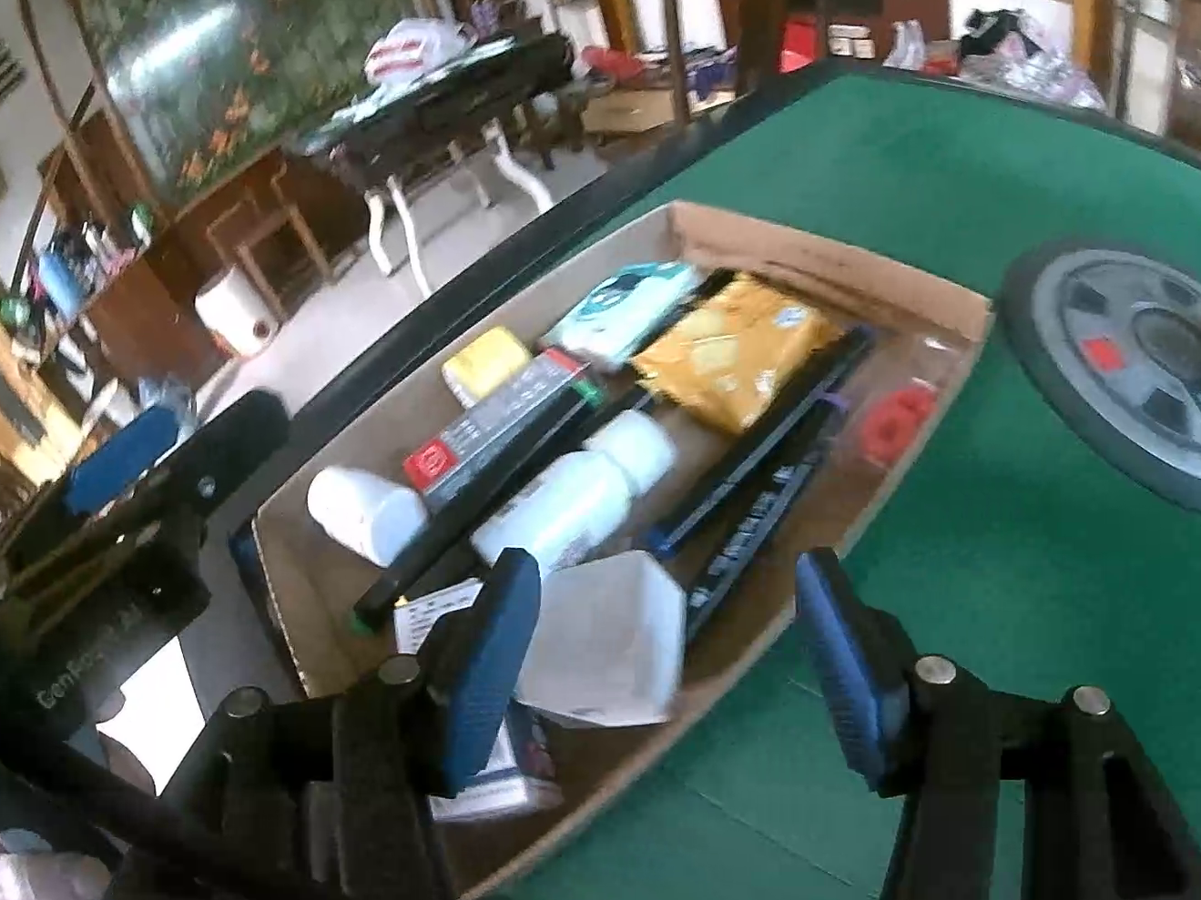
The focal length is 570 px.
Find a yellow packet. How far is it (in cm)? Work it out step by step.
Position in the image: (726, 359)
Edges: (694, 310), (777, 391)
Span in pixels = √((777 − 694)² + (391 − 310)²) = 116 px
Real span ≈ 5.3 cm
Distance = focal length × real span ÷ span in pixels = 570 × 5.3 ÷ 116 = 26.0 cm
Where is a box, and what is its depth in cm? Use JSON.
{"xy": [316, 581], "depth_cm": 21.9}
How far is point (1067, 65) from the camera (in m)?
1.132
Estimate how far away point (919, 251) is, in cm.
31.7
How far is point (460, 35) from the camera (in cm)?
144.2
